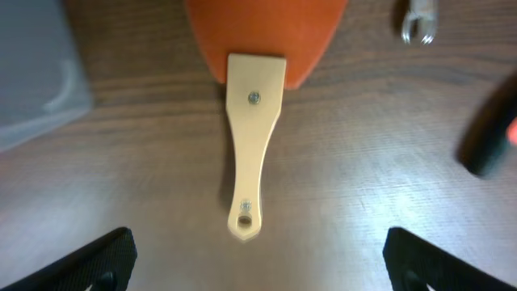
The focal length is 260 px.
the orange scraper at pixel <264, 37> vertical alignment error from the gripper axis, hand camera ... up by 6.4 cm
the orange scraper at pixel <264, 37> lateral position vs fingertips ... right by 0.4 cm
the orange scraper at pixel <264, 37> ahead of fingertips along the gripper's pointing direction ... 9.4 cm
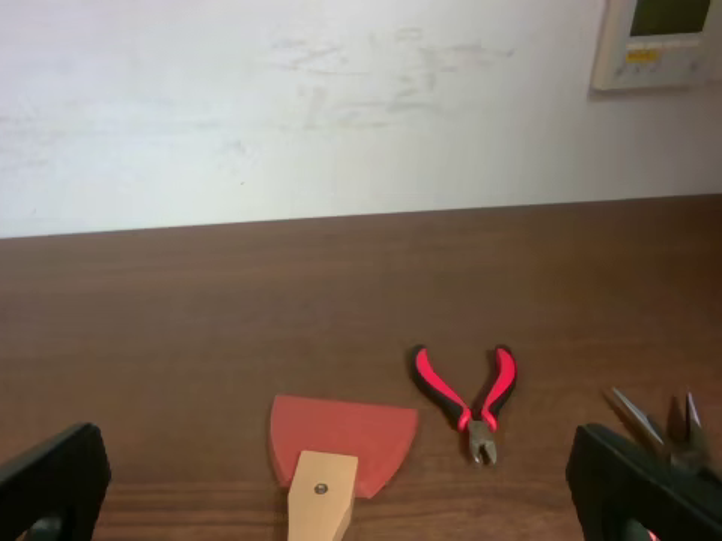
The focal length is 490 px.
the orange scraper at pixel <339, 441> lateral position vs fingertips ... right by 0.3 cm
the orange scraper at pixel <339, 441> ahead of fingertips along the gripper's pointing direction ... 16.0 cm
